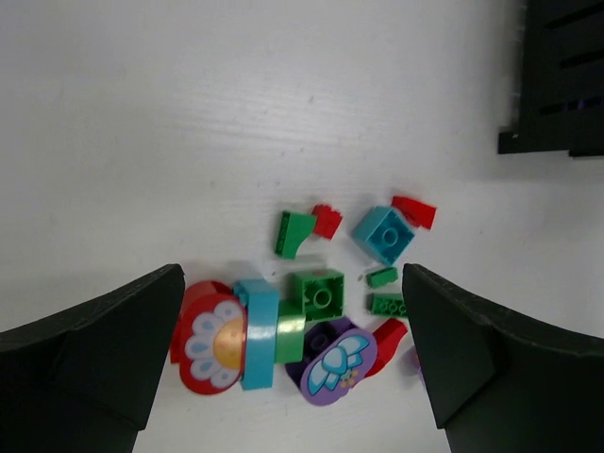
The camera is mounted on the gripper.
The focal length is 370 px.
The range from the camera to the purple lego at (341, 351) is 25.3 centimetres.
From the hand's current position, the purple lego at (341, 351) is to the right.
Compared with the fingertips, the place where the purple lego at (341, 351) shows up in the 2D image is lower.
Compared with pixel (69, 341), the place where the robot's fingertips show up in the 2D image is higher.
